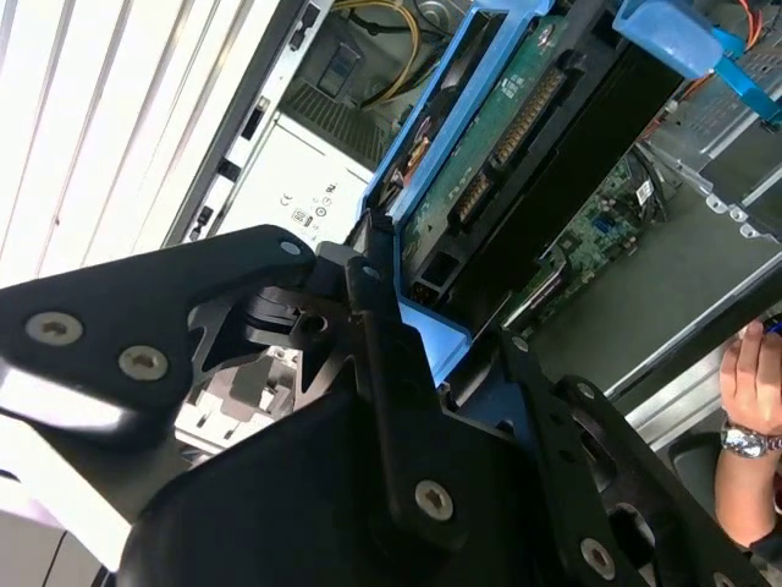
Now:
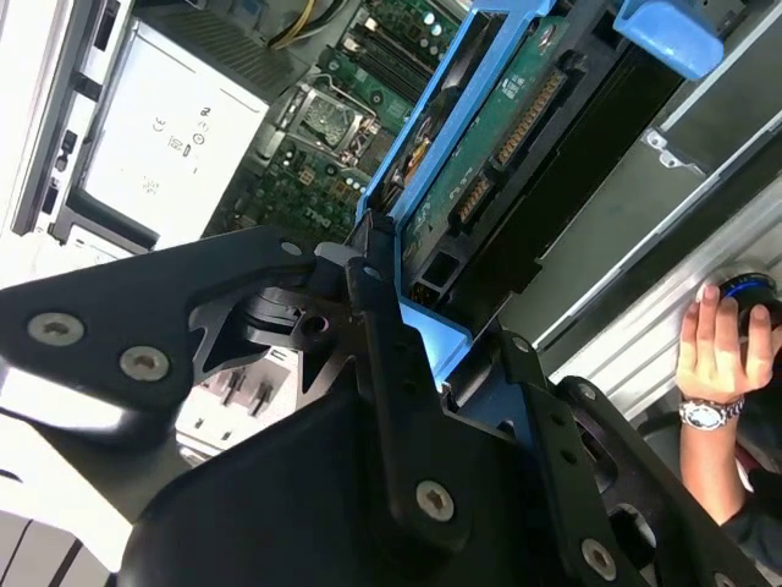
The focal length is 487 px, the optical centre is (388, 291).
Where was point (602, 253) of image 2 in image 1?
[671, 306]
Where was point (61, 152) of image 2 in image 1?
[197, 224]
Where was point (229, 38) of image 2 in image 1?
[334, 110]
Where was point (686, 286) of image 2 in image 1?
hidden
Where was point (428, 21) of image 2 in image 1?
hidden
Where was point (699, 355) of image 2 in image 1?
[738, 385]
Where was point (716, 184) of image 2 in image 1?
out of view
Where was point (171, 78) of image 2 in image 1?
[303, 160]
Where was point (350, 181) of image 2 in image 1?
hidden
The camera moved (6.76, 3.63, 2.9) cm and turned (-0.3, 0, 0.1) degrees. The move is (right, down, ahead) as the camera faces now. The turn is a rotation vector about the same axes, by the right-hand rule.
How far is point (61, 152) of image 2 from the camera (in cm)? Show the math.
Match in image 1: (197, 224)
Lens distortion: small
With the camera's turn undone = (197, 224) rotated by (0.3, 0, -0.1) degrees = (197, 222)
Disparity in x = 197 - 61 = 136 px
Pixels from centre = 197 - 388 = -191 px
Depth = (focal length * move right - pixels from centre * move ahead) / disparity = (487 * 6.76 - (-191) * 2.9) / 136 = (3292.12 - (-553.9)) / 136 = 3846.02 / 136 = 28.3 cm
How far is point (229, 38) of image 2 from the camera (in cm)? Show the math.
Match in image 1: (334, 110)
Lens distortion: small
With the camera's turn undone = (334, 110) rotated by (0.3, 0, -0.1) degrees = (334, 107)
Disparity in x = 334 - 229 = 105 px
Pixels from centre = 334 - 388 = -54 px
Depth = (focal length * move right - pixels from centre * move ahead) / disparity = (487 * 6.76 - (-54) * 2.9) / 105 = (3292.12 - (-156.6)) / 105 = 3448.72 / 105 = 32.8 cm
